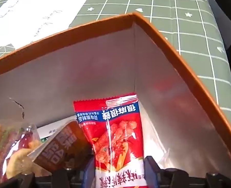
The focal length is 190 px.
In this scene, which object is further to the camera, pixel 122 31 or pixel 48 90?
pixel 48 90

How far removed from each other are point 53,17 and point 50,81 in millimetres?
263

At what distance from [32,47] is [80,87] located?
69mm

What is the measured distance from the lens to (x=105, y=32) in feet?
0.489

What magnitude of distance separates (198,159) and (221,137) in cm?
3.7

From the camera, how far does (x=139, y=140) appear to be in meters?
0.146

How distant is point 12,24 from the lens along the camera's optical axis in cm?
38.3

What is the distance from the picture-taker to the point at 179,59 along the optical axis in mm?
107

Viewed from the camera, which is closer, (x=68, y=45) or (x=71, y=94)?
(x=68, y=45)

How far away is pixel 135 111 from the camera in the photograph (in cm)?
15.8

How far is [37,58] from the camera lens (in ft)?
0.468

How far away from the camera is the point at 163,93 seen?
0.477 ft

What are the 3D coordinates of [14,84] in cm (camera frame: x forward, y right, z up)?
(15.1, -8.7, 1.0)

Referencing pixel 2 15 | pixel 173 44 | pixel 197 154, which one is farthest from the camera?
pixel 2 15

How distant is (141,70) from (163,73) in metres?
0.043

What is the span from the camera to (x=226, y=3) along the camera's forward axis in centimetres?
43.8

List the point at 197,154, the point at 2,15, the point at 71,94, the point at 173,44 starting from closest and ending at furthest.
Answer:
the point at 197,154 → the point at 71,94 → the point at 173,44 → the point at 2,15

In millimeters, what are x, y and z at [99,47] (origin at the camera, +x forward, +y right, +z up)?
(159, -13, 39)

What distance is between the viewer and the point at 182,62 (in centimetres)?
10.6

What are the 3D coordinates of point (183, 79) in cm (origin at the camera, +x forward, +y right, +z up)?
(10.9, 4.0, 0.9)

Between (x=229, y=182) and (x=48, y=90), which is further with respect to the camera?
(x=48, y=90)

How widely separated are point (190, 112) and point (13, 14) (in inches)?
19.17

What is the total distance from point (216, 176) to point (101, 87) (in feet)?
0.476
